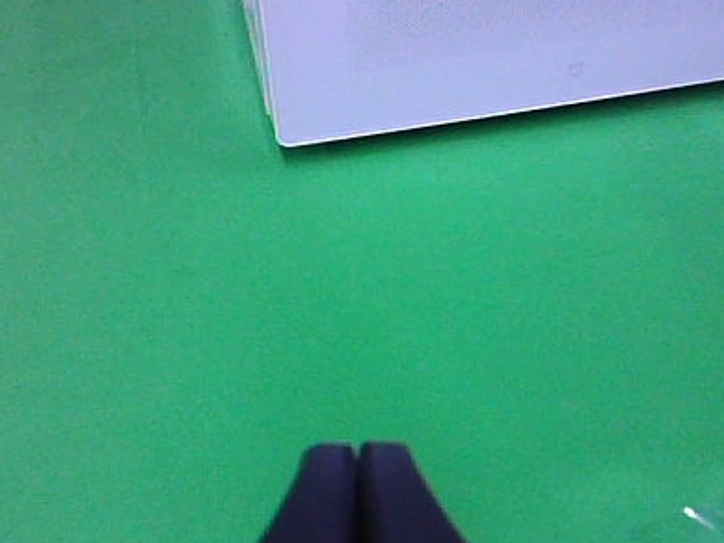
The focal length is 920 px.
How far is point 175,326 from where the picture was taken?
18.11 inches

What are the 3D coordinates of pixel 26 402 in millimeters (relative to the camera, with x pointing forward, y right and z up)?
(432, -157, -62)

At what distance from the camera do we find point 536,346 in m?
0.442

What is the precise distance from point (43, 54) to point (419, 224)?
29.7cm

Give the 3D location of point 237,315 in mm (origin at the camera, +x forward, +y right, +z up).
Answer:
(463, -63, -22)

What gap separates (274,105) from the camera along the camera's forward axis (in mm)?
508

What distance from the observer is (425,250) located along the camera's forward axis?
488mm

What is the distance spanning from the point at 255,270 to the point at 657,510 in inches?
8.95

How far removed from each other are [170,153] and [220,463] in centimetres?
21.6

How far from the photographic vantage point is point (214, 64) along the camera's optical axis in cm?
60.6

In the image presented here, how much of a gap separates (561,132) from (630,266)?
0.358 feet

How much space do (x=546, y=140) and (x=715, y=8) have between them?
0.117 meters

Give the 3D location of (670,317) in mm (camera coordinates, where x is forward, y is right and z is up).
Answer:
(451, 151, -22)

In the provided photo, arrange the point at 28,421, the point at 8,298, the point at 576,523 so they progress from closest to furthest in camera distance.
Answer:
the point at 576,523 < the point at 28,421 < the point at 8,298

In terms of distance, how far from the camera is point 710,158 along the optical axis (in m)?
0.525

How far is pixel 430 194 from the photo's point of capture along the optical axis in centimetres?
51.6

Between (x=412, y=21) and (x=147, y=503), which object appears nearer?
(x=147, y=503)

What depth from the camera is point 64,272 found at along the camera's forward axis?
48.7cm

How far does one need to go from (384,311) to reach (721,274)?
172 mm

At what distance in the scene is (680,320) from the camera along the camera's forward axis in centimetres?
44.9

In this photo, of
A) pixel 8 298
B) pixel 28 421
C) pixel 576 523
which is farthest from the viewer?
pixel 8 298

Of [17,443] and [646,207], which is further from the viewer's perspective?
[646,207]

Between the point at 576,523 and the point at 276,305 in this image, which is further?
the point at 276,305
